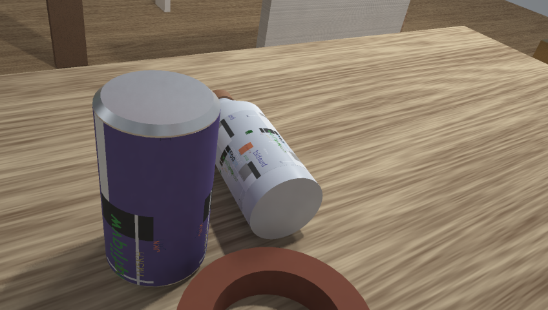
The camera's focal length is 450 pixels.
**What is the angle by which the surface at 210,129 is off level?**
90°

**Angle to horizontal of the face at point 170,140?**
89°

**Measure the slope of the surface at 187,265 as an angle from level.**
90°

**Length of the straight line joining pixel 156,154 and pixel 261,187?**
3.9 inches

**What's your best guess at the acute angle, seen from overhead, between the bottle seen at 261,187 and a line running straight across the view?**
65°

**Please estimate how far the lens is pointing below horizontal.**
35°

